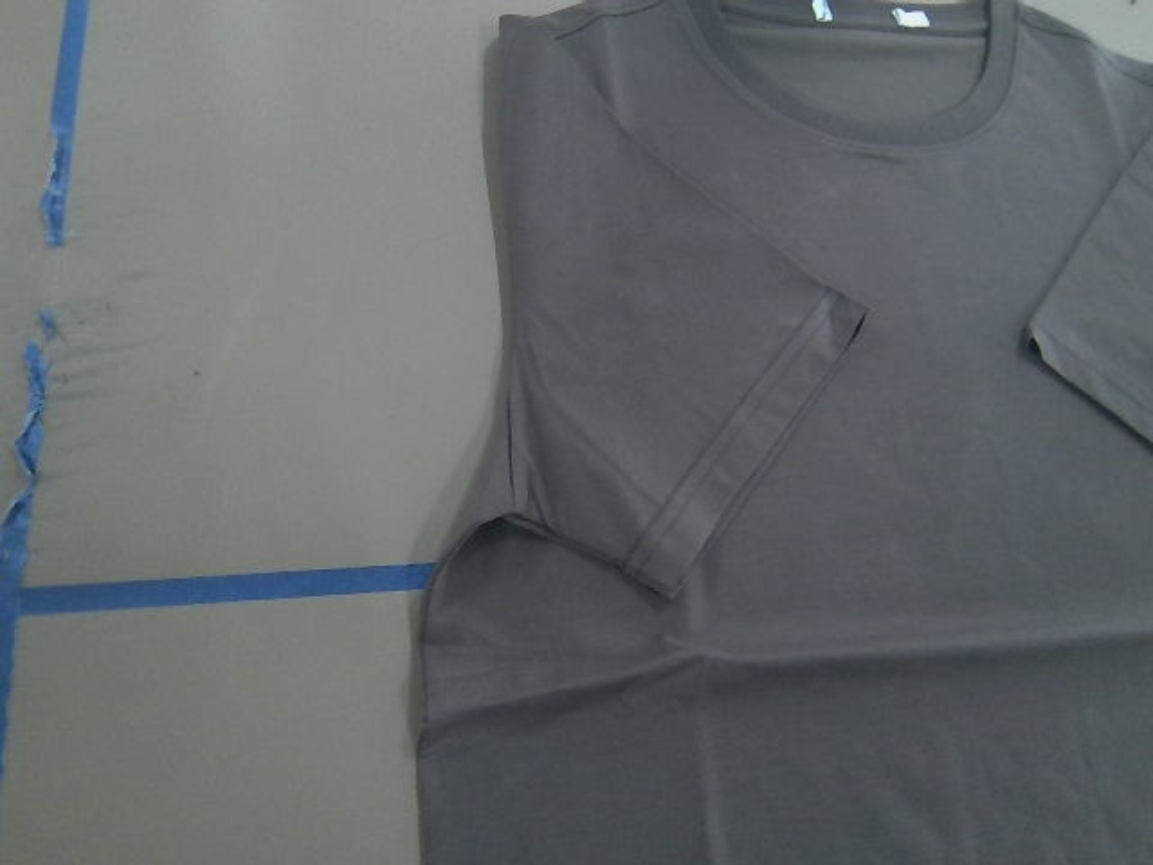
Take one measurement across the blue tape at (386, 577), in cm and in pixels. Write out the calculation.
Actual size ≈ 14.4 cm
Opposite edges: (20, 602), (428, 576)
Size in the image = √((428 − 20)² + (602 − 576)²) = 409 px
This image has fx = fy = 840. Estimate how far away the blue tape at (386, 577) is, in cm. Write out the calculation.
Depth = focal length × actual size ÷ size in the image = 840 × 14.4 ÷ 409 = 29.6 cm
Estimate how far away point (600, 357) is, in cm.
36.9
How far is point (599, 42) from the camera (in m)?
0.43
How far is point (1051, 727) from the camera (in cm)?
34.5
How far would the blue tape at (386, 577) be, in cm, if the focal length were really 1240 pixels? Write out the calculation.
Depth = focal length × actual size ÷ size in the image = 1240 × 14.4 ÷ 409 = 43.7 cm
